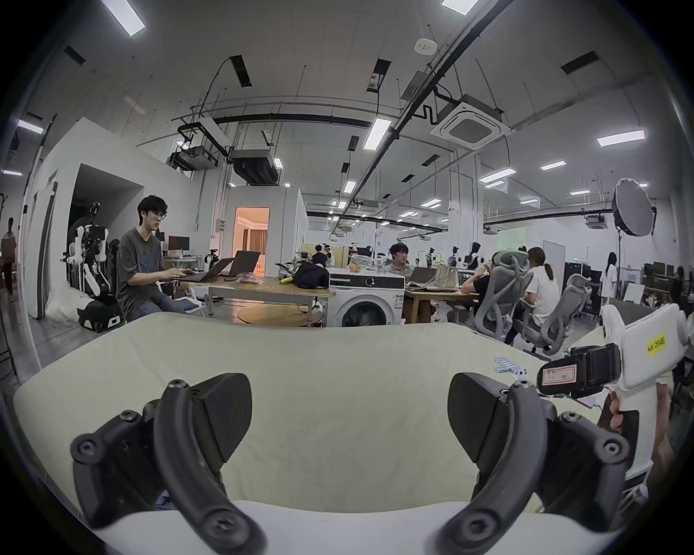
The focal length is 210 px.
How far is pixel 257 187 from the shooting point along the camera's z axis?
5754 mm

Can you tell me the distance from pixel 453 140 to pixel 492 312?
3.23 metres

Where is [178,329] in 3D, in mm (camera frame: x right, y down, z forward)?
(-818, 249, 756)

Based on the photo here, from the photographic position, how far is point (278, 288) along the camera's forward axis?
4.108ft

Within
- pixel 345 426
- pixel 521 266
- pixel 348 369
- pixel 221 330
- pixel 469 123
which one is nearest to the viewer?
pixel 345 426

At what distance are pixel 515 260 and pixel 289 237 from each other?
19.466 ft

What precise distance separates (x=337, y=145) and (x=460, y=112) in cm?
559.9

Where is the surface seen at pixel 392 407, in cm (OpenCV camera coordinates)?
(12.1, 34.9, 47.6)

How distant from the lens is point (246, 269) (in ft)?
4.93

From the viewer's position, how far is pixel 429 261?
254.66 inches

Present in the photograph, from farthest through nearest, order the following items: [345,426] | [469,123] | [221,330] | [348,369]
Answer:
[469,123] → [221,330] → [348,369] → [345,426]

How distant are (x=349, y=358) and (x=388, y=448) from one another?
45.0 centimetres

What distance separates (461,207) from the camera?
605.5 centimetres

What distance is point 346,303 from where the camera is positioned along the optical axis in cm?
149.5

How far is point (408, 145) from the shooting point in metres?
6.19

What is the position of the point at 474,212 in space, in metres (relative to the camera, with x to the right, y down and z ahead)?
(4.399, -2.290, 6.046)

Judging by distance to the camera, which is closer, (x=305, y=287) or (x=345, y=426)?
(x=345, y=426)

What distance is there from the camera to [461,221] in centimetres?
609.2

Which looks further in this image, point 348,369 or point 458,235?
point 458,235

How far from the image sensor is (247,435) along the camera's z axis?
32.0cm

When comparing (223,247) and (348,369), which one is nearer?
(348,369)

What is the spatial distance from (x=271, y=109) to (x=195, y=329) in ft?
20.30

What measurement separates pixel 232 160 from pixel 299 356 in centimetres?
557.5
